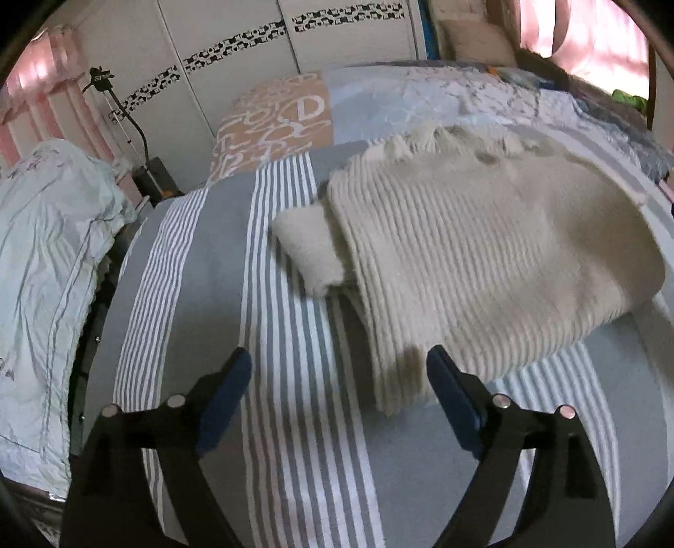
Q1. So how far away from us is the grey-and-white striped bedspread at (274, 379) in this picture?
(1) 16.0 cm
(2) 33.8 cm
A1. (1) 16.0 cm

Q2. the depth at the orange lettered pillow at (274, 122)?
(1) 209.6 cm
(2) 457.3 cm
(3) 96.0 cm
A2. (3) 96.0 cm

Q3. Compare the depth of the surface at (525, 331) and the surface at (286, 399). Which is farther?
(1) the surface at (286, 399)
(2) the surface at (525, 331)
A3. (1) the surface at (286, 399)

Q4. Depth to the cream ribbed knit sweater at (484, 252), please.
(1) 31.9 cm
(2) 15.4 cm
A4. (2) 15.4 cm

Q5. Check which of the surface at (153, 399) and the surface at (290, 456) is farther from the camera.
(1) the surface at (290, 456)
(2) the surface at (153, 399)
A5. (2) the surface at (153, 399)

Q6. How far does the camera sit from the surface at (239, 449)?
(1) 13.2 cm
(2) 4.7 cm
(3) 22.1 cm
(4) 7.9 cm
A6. (1) 13.2 cm

